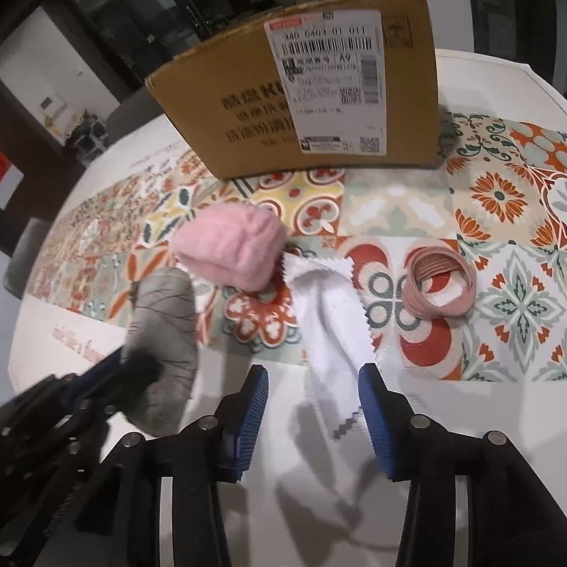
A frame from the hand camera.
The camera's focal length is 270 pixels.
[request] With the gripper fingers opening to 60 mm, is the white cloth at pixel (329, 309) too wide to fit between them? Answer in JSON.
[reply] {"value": false}
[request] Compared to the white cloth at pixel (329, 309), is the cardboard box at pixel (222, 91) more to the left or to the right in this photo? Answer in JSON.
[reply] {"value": "left"}
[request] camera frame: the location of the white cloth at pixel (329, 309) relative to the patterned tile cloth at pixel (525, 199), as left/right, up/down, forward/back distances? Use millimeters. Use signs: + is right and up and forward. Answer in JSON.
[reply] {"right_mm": -167, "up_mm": -90, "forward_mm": 13}
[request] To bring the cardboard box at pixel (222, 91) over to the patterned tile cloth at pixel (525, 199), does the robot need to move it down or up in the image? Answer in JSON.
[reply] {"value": "down"}
